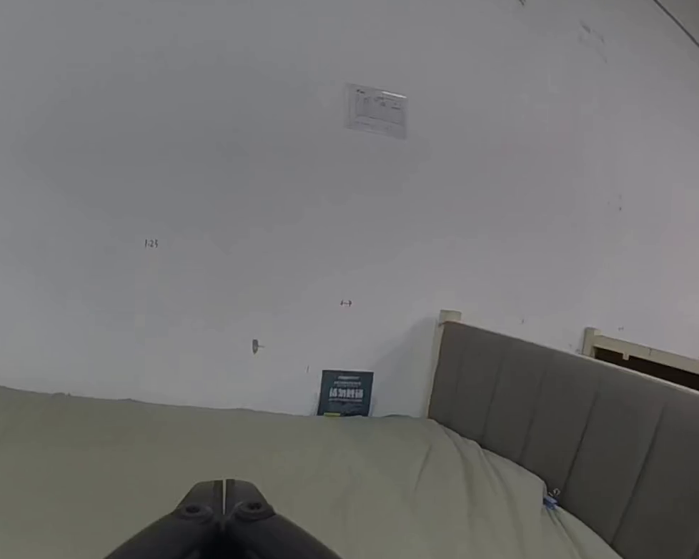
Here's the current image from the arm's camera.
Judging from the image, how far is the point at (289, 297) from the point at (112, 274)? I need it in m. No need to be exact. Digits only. 0.5
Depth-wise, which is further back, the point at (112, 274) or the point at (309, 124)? point at (309, 124)
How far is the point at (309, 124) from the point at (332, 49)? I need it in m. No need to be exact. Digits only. 0.3
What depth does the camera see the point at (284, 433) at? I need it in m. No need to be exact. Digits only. 1.0
